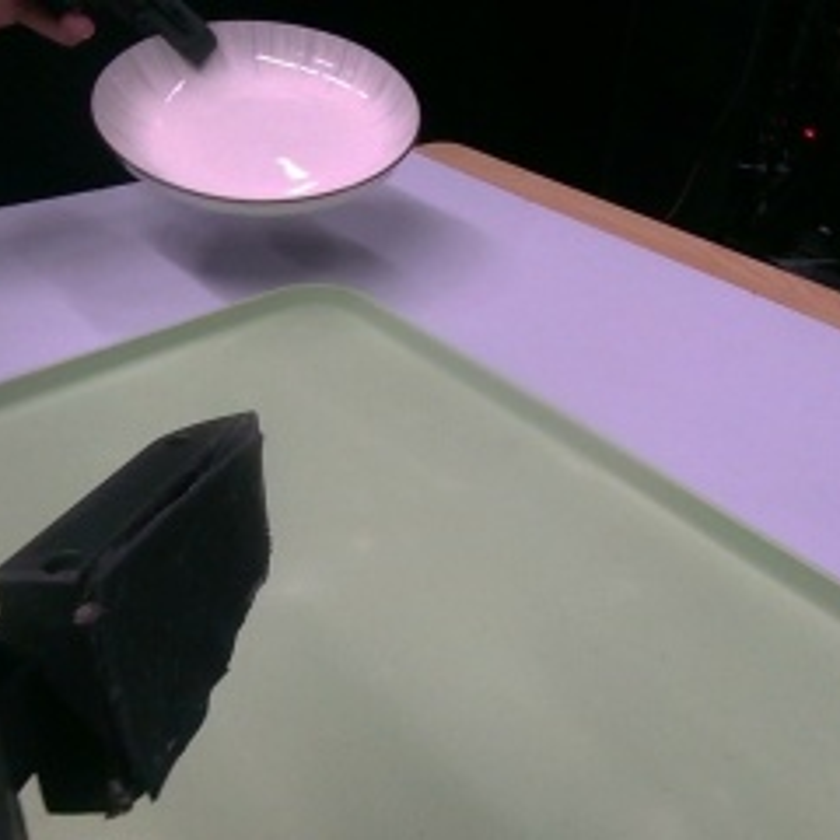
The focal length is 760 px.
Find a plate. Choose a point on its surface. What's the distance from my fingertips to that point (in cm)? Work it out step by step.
Where the fingertips would meet: pixel (559, 463), depth ~ 11.2 cm
Plate: pixel (257, 113), depth ~ 47.7 cm
Ahead = object depth - fingertip depth = 47.7 - 11.2 = 36.5 cm
Right of the fingertips ~ -16.1 cm
Down from the fingertips ~ -19.9 cm
Total distance = sqrt(ahead**2 + right**2 + down**2) = sqrt(36.5**2 + (-16.1)**2 + (-19.9)**2) = 44.6 cm
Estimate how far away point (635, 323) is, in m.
0.45
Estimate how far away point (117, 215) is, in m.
0.52
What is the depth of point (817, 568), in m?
0.28
